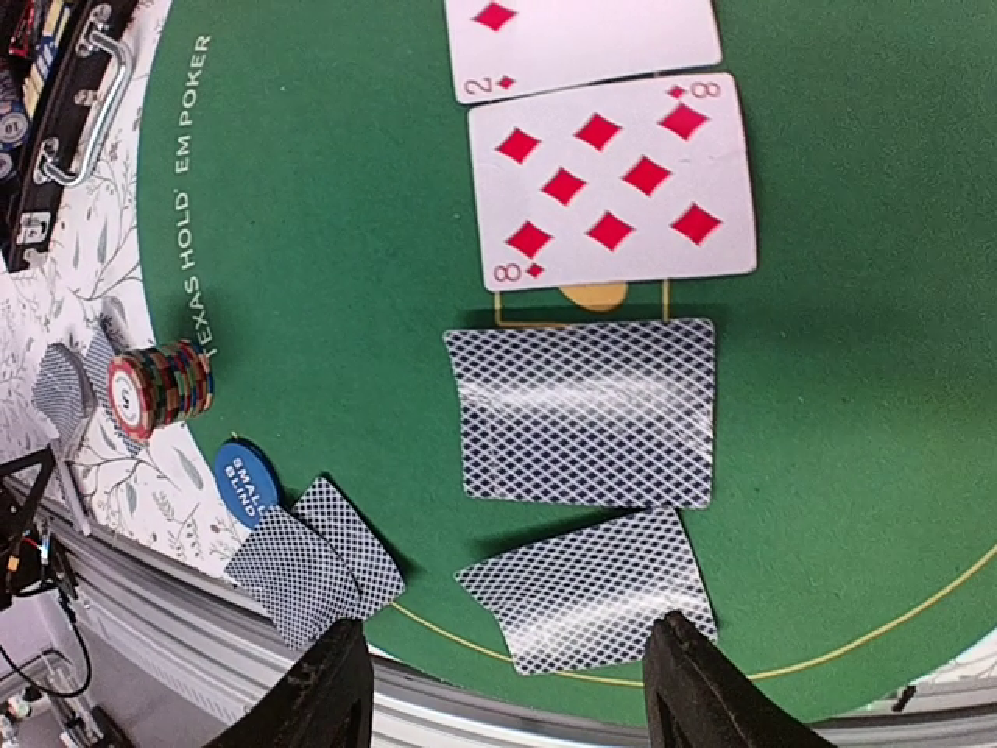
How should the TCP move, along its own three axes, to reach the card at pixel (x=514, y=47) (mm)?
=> right: 3 mm, up: 117 mm, forward: 116 mm
